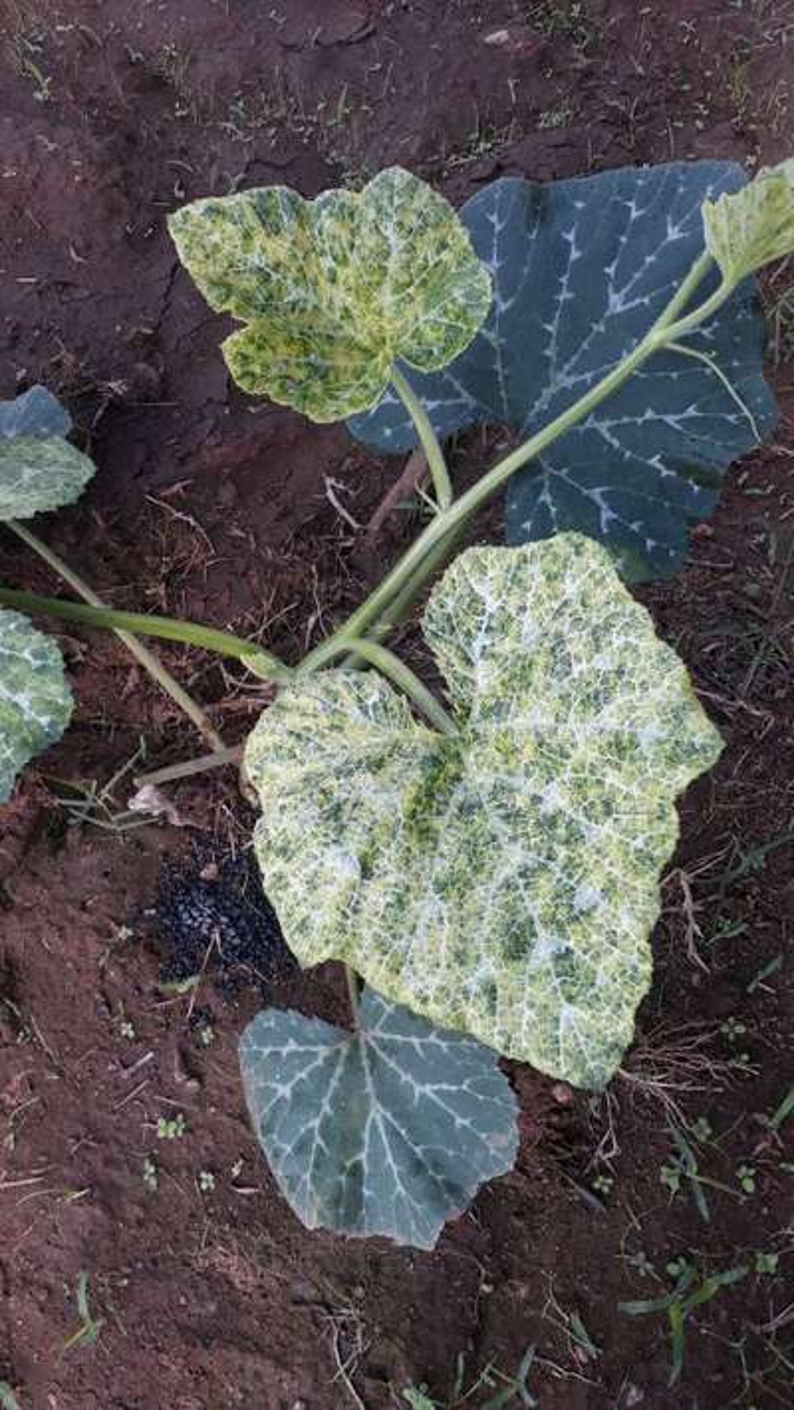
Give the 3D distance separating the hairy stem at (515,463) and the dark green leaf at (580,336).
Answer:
Approx. 10.7 cm
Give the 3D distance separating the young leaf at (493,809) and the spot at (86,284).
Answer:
Approx. 47.8 cm
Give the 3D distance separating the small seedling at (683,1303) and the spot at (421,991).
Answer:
Approx. 26.5 cm
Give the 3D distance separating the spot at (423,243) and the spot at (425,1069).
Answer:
Approx. 34.2 cm
